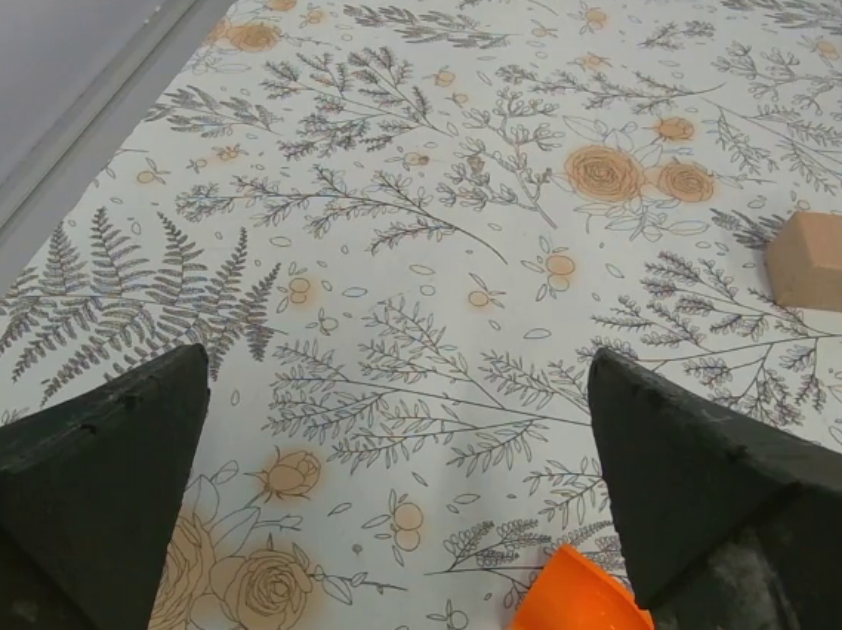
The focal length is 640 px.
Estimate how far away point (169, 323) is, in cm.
27.0
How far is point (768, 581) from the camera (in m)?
0.07
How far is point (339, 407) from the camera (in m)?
0.25
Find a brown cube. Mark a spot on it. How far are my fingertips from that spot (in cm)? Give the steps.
Where the fingertips would meet: pixel (391, 362), depth ≈ 14.9 cm
Brown cube: pixel (823, 259), depth ≈ 25.4 cm
Forward = object depth − fingertip depth = 25.4 − 14.9 = 10.5 cm
Right of the fingertips ≈ 17.2 cm
Down from the fingertips ≈ -2.8 cm
Total distance = √(forward² + right² + down²) = √(10.5² + 17.2² + (-2.8)²) = 20.3 cm
